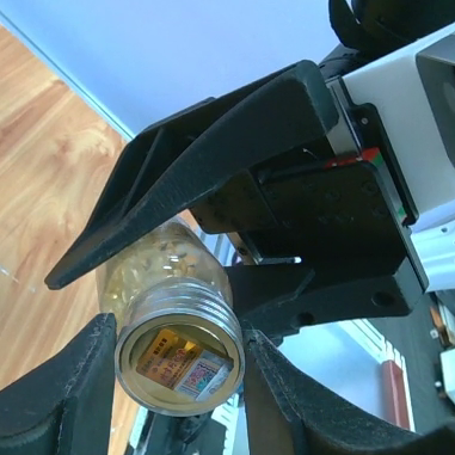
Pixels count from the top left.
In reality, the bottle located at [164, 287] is 3.5 centimeters wide.
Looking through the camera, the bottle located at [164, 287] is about 14.6 centimeters away.
